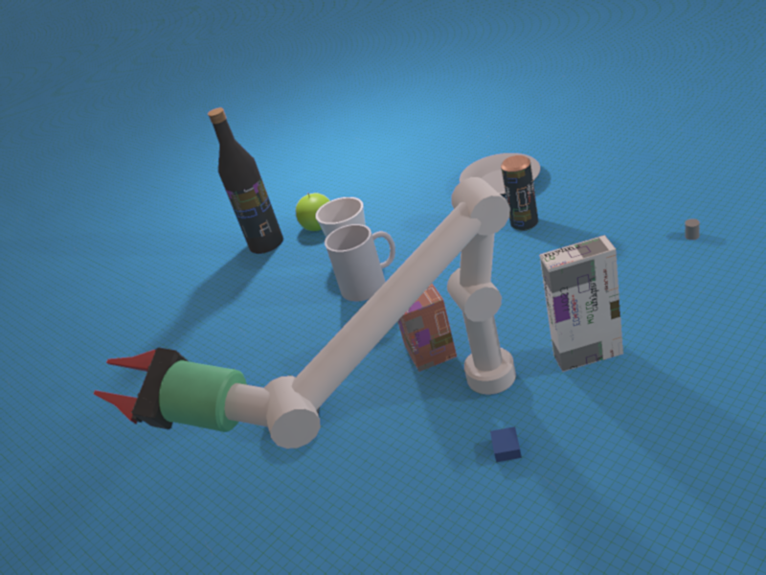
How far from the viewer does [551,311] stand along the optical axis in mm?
1097

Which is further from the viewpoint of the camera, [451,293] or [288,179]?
[288,179]

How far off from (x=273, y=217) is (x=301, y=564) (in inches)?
31.05

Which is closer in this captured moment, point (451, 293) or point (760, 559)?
point (760, 559)

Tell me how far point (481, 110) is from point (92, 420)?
44.94 inches

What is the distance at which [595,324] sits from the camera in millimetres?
1100

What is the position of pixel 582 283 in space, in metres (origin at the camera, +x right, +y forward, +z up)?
(0.269, 1.055, 0.006)

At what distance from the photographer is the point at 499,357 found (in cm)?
112.4

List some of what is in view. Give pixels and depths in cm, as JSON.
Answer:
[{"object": "mug", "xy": [357, 262], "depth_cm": 134.8}, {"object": "bottle", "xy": [245, 189], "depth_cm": 151.9}]

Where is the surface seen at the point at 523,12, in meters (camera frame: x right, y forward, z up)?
(0.426, 2.375, 0.833)

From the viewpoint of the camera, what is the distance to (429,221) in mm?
1553

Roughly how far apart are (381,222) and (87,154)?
113.0 cm

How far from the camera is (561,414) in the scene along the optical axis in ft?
3.536

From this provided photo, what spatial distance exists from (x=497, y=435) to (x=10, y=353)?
100.6cm

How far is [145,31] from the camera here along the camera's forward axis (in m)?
3.255

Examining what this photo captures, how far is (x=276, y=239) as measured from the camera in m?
1.603

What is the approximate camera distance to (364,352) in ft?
2.950

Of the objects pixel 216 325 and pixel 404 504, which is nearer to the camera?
pixel 404 504
